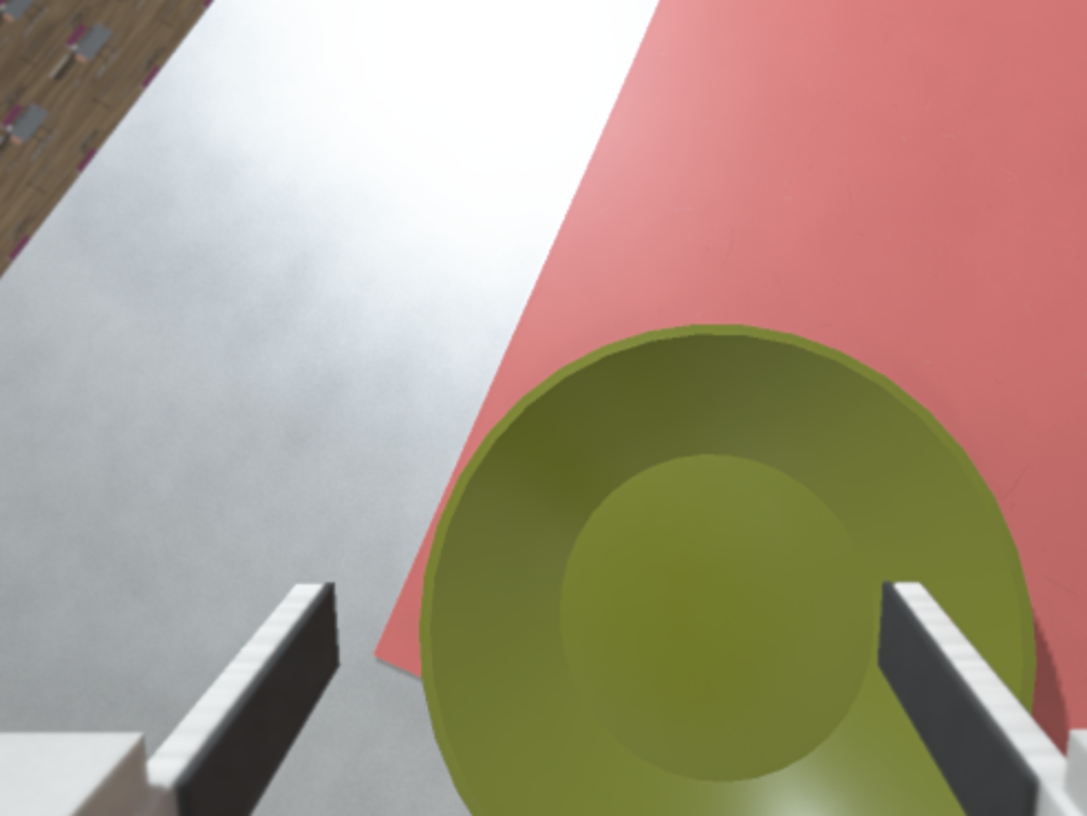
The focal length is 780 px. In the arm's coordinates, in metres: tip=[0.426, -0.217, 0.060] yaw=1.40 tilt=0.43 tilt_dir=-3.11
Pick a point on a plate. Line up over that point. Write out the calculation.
Plate: pixel (708, 616)
Spot straight below the gripper: (649, 580)
Error right in the image ≈ 0.016 m
Error up in the image ≈ -0.009 m
Image right, in the arm's axes = (cos(yaw), sin(yaw)) = (cos(1.40), sin(1.40)) = (0.170, 0.985)
Image up, in the arm's axes = (-sin(yaw), cos(yaw)) = (-0.985, 0.170)
Move = error right · image right + error up · image up = 0.016 · (0.170, 0.985) + (-0.009) · (-0.985, 0.170) = (0.012, 0.014) m
New position = tip + move = (0.426, -0.217) + (0.012, 0.014) = (0.438, -0.203) m
Length of the move = √(0.012² + 0.014²) = 0.018 m
Lined up before the move (within 0.02 m)? 0.018 < 0.02, so yes
